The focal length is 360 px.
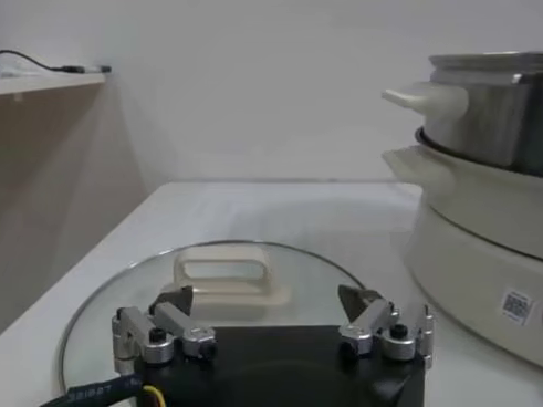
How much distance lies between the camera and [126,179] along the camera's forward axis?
71.9cm

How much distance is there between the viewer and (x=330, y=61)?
622 mm

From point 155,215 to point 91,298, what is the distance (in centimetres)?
21.7

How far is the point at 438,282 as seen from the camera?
0.334 m

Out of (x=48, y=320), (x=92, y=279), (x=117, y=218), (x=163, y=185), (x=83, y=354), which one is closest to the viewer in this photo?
(x=83, y=354)

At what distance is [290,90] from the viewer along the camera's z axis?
25.31 inches

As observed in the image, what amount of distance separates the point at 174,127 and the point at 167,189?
11.8cm

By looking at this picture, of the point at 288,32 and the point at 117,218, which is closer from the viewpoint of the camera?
the point at 288,32

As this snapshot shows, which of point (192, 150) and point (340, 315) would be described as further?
point (192, 150)

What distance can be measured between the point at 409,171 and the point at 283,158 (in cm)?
39.2

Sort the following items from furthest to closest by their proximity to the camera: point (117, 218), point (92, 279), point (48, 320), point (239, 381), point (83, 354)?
point (117, 218) → point (92, 279) → point (48, 320) → point (83, 354) → point (239, 381)

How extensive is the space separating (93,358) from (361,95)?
0.559 m

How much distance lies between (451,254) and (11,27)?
31.01 inches

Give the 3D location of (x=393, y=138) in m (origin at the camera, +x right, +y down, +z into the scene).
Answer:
(0.216, -0.115, 0.663)

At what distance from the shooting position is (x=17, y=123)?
68.6 cm

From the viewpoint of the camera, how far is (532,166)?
0.240 m

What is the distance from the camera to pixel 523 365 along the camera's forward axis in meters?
0.284

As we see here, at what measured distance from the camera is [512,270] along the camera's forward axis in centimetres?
26.7

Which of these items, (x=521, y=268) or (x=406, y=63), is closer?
(x=521, y=268)

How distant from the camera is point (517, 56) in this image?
0.234m

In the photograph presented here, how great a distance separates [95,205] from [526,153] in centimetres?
73.3

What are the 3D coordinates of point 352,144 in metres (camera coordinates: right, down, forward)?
(0.146, -0.107, 0.672)

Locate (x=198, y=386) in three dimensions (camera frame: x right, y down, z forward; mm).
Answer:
(-27, 66, 129)
